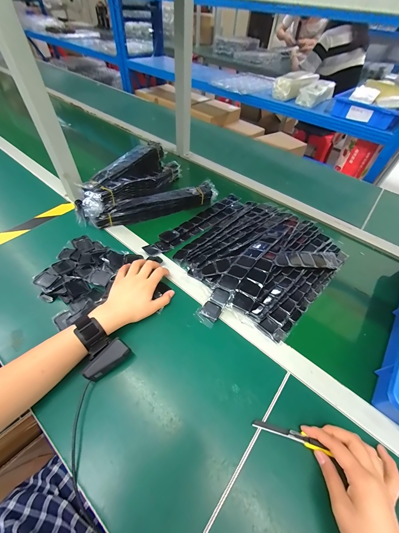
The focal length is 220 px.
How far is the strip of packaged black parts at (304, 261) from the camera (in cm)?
50.3
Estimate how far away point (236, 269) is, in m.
0.47
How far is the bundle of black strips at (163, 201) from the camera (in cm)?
59.7
